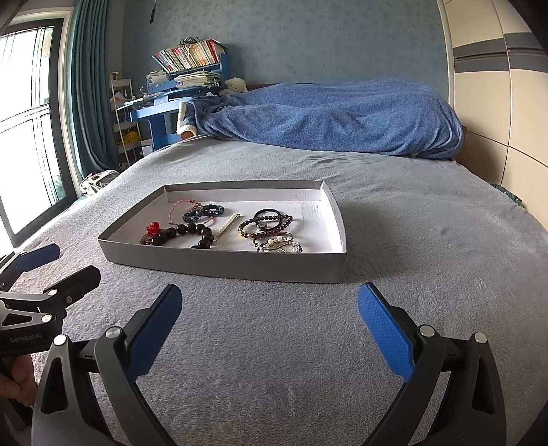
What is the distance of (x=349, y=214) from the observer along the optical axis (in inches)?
12.95

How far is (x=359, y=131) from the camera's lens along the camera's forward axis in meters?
0.822

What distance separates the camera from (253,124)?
94.8 cm

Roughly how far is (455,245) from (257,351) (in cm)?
30.0

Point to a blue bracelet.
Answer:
[203,211]

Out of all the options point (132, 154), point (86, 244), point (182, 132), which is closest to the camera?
point (86, 244)

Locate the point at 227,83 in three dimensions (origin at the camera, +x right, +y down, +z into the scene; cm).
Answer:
(-35.6, -108.8, 143.2)

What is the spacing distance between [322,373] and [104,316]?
0.667ft

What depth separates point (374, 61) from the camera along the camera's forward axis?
1256 mm

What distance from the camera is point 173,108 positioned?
1285mm

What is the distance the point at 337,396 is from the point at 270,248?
0.547 ft

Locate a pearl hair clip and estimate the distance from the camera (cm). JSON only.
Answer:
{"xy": [228, 224], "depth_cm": 29.9}

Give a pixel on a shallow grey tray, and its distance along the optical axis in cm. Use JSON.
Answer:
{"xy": [228, 265], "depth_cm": 20.0}

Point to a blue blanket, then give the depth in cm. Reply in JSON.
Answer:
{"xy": [335, 117], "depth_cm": 85.2}

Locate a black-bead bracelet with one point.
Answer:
(194, 229)

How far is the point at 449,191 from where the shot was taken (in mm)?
431

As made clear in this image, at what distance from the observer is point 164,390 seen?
0.105 meters

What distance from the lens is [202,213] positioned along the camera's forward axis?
1.073 ft

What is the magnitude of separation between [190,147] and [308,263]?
31.00 inches

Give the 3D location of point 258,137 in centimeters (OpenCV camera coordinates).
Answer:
(-6.7, -38.9, 94.3)

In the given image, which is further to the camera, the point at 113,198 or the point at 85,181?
the point at 85,181

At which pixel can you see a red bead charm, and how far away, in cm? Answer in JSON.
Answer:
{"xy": [153, 228], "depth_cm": 26.4}

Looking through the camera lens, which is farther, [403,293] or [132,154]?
[132,154]
